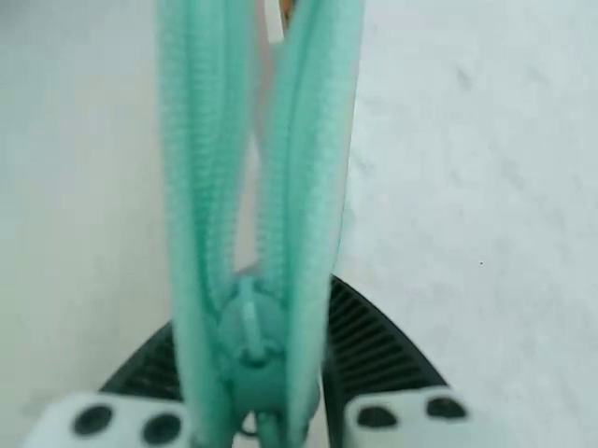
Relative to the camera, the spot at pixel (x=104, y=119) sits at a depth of 32.1 centimetres.
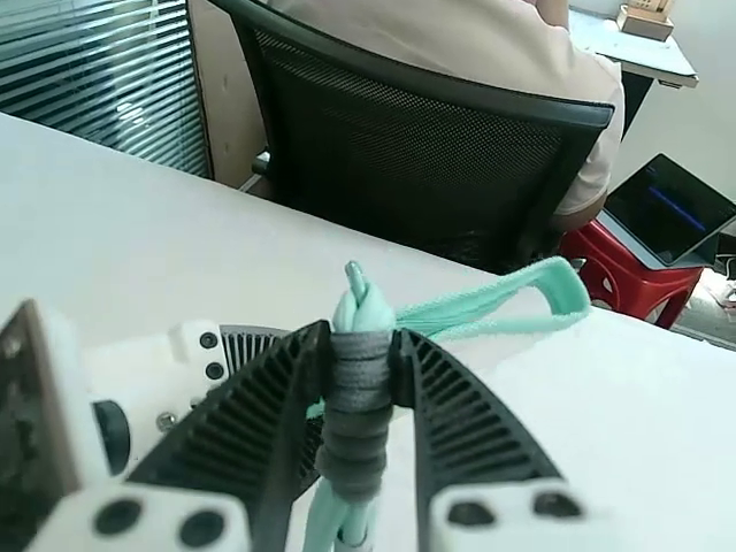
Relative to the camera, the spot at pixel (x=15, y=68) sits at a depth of 88.5 centimetres.
